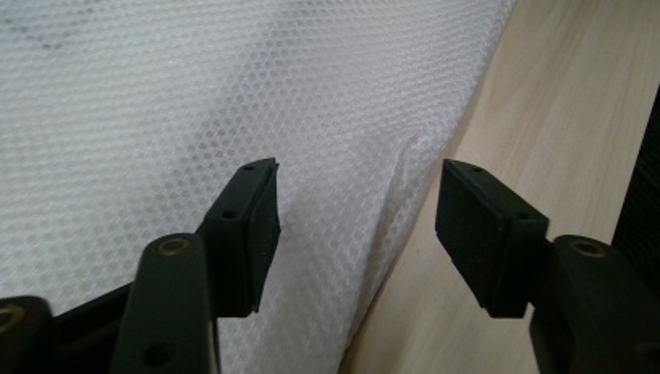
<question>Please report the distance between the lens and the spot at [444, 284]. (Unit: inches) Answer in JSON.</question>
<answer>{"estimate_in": 5.2}</answer>
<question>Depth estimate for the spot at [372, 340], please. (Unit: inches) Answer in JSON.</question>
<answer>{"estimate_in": 4.9}</answer>
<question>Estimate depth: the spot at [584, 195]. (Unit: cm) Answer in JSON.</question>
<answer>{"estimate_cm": 14.6}</answer>
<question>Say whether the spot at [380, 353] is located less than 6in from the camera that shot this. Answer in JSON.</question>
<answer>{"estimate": true}</answer>
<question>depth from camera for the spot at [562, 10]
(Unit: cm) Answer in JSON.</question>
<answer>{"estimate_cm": 16.9}</answer>
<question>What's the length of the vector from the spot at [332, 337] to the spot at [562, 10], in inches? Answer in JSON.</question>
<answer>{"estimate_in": 7.3}</answer>
